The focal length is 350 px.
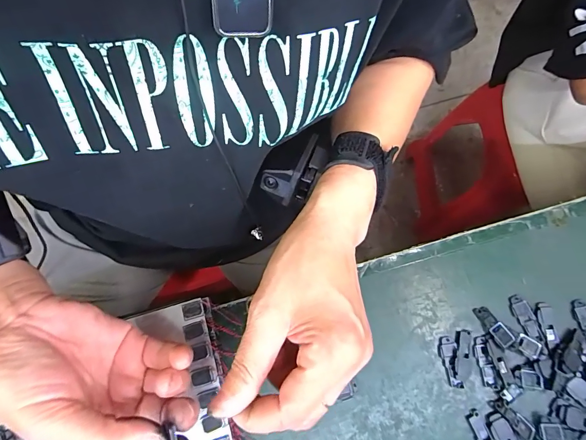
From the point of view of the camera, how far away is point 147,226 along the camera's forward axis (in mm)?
261

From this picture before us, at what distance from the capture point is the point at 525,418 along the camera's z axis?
0.923 ft

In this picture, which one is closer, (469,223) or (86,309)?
(86,309)

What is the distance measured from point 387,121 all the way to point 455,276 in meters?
0.15

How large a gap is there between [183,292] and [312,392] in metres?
0.48

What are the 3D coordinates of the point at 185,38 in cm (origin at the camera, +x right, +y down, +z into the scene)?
(-5.1, -8.5, 16.4)

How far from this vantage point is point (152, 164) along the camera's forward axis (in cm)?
21.2

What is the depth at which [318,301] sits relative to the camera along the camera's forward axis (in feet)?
0.61

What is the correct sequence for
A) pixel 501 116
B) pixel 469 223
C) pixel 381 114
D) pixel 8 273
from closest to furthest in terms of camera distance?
pixel 8 273, pixel 381 114, pixel 501 116, pixel 469 223

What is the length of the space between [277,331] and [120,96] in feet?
0.48

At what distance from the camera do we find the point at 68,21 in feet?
0.47

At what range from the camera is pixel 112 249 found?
0.38 m

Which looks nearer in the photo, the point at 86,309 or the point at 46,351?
the point at 46,351

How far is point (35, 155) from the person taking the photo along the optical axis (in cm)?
18.4

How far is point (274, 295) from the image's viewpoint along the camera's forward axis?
0.20 m

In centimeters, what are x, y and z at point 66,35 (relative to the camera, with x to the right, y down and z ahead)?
(-9.6, -7.8, 14.8)

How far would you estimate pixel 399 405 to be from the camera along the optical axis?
0.29 meters

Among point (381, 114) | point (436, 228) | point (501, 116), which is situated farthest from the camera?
point (436, 228)

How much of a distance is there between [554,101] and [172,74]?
595mm

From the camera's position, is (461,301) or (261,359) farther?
(461,301)

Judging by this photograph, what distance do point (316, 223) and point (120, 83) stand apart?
127mm

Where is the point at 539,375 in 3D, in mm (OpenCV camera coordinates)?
(202, 127, 286)

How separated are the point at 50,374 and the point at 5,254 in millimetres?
72
